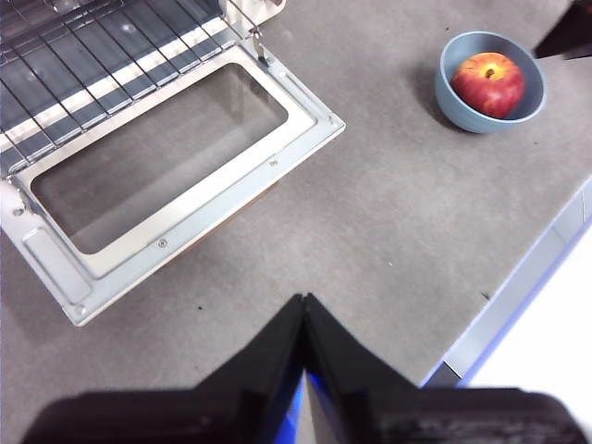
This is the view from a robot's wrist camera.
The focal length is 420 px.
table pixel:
(x=388, y=213)
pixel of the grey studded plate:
No grey studded plate visible.
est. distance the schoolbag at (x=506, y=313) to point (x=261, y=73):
Not found.
